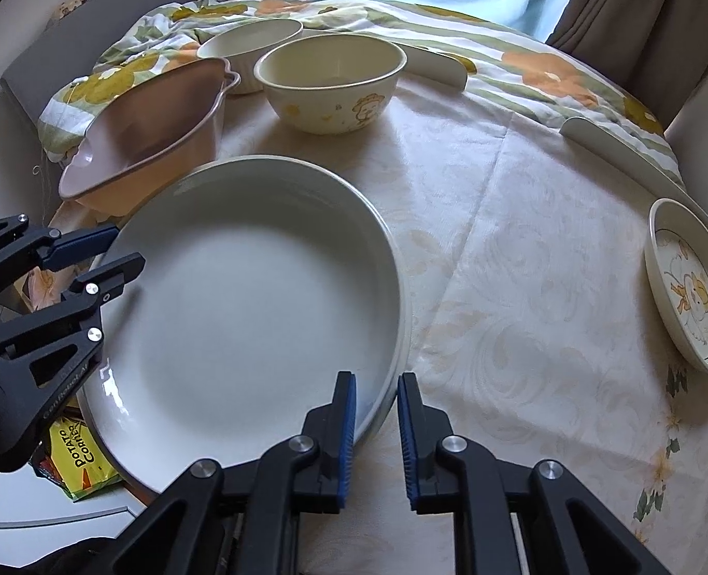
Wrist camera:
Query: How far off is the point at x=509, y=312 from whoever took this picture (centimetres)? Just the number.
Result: 17.0
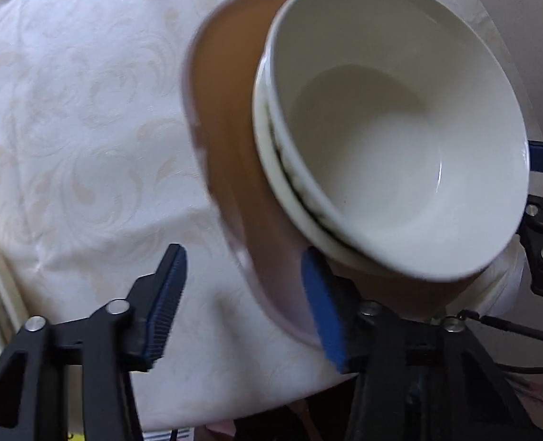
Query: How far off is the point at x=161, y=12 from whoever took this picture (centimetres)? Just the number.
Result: 13.8
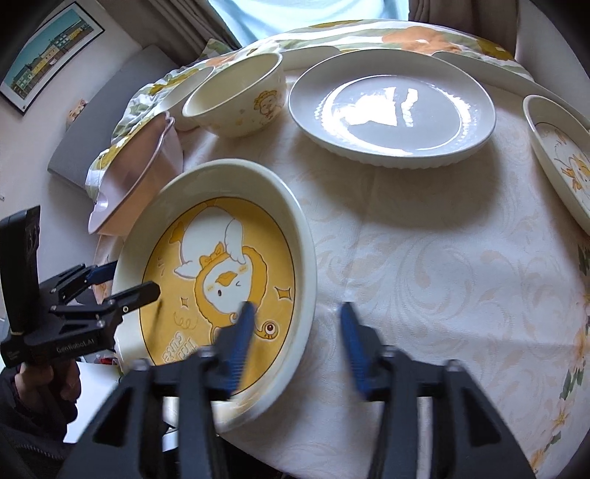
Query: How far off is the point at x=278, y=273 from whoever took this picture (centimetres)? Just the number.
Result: 14.2
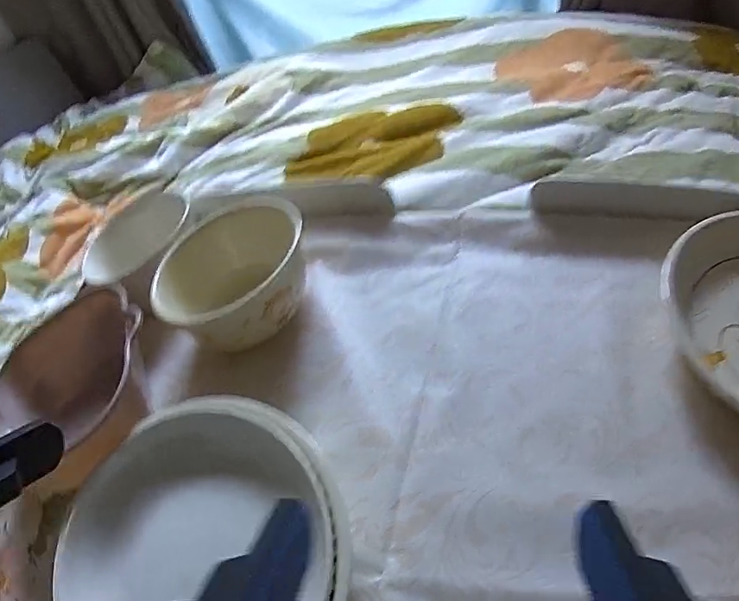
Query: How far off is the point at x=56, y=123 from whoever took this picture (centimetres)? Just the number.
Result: 131.5
